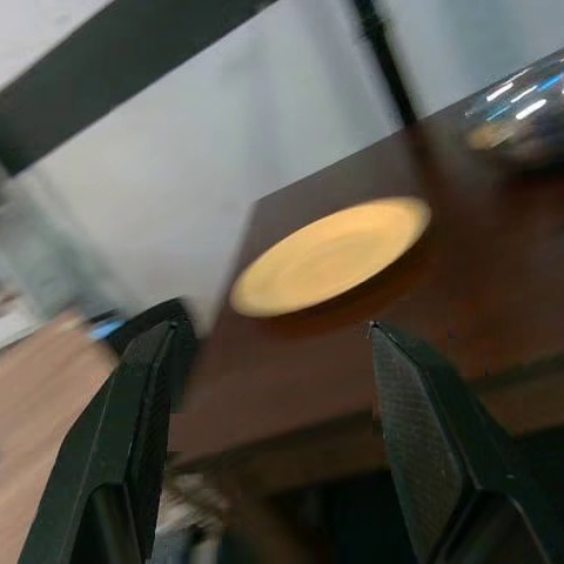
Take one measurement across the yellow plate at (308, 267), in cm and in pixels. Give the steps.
Actual size ≈ 23.3 cm
Edge pixels: (233, 305), (427, 207)
Size in pixels = sqrt((427 - 233)^2 + (305 - 207)^2) = 217 px
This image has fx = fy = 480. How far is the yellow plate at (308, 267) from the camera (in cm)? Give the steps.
Depth = focal length * actual size / size in pixels = 480 * 23.3 / 217 = 51.5 cm
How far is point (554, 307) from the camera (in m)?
0.294
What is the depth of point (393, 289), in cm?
40.5
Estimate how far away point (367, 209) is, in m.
0.543
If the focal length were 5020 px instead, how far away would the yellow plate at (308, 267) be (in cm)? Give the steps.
Depth = focal length * actual size / size in pixels = 5020 * 23.3 / 217 = 539.0 cm
